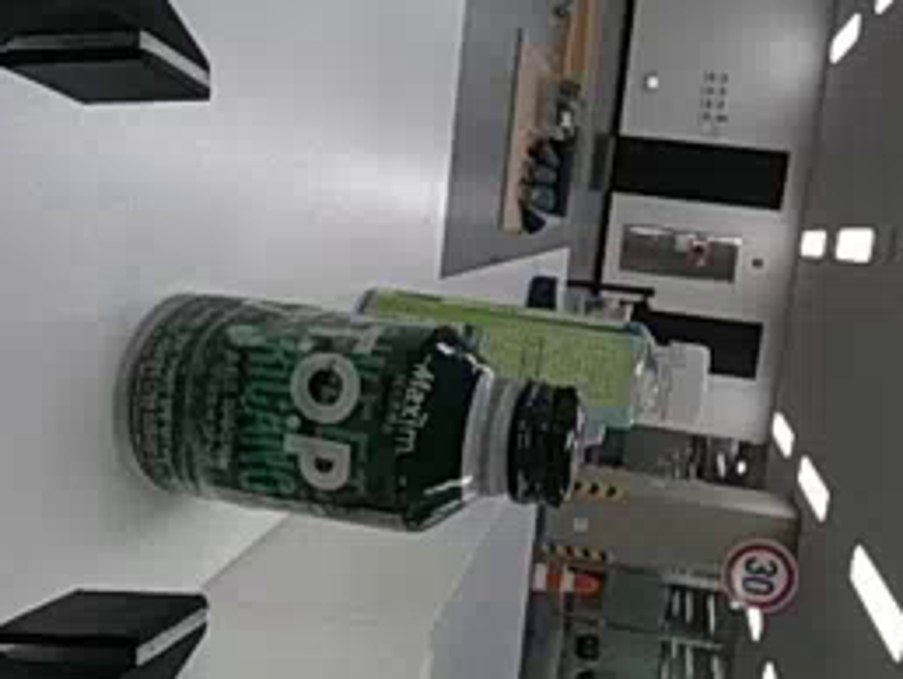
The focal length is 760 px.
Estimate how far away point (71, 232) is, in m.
0.207
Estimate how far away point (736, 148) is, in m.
10.891
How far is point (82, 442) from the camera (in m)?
0.218
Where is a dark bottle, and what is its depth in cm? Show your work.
Location: (299, 411)
Endpoints: (125, 383), (575, 451)
Size in the image = √((575 - 125)² + (451 - 383)²) = 455 px
Physical size ≈ 13.6 cm
Depth = focal length · physical size / size in the image = 760 · 13.6 / 455 = 22.7 cm
